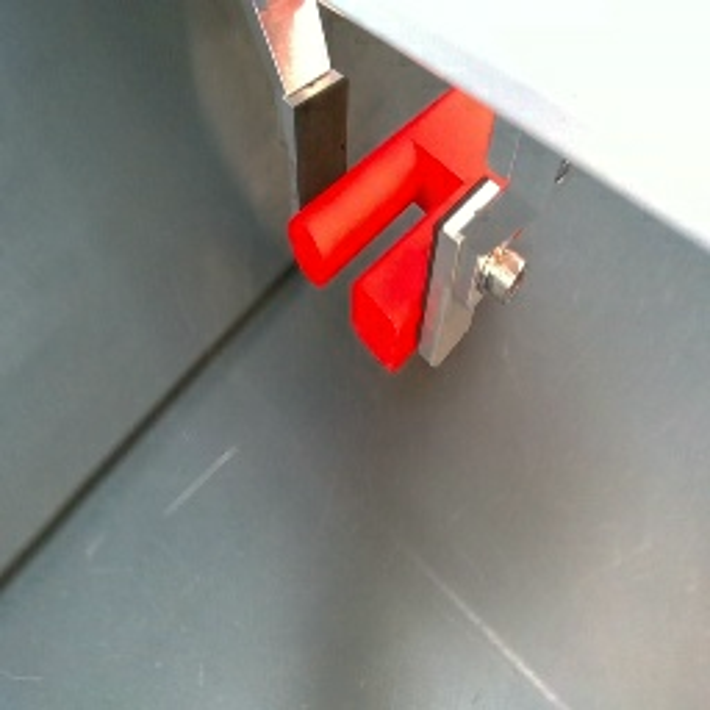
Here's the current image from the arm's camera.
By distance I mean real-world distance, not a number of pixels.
The segment joining point column 31, row 289 and point column 400, row 81 has a length of 7.0 inches.
The segment joining point column 173, row 361 and point column 137, row 162 has a length of 2.2 inches.
The segment joining point column 209, row 370 and point column 45, row 106 has a length of 3.3 inches.
The nearer to the camera, of point column 209, row 370 and point column 137, row 162, is point column 137, row 162.
